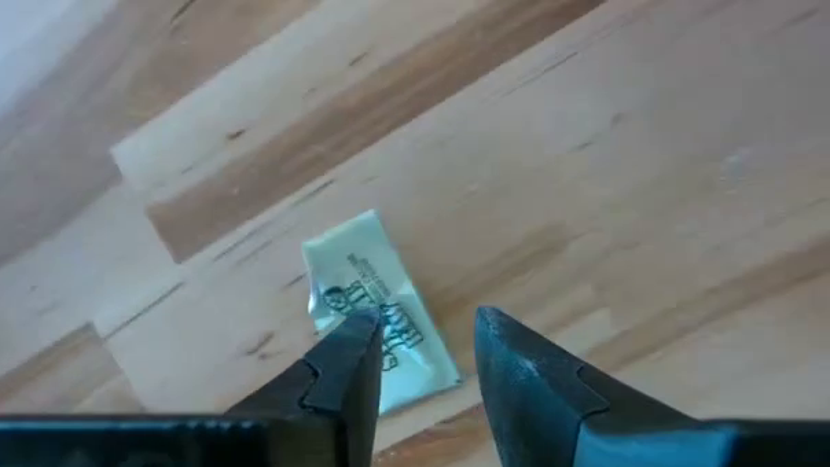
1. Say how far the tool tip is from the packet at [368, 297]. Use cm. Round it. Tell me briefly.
Distance from the fingertips to the packet at [368, 297]: 4 cm.
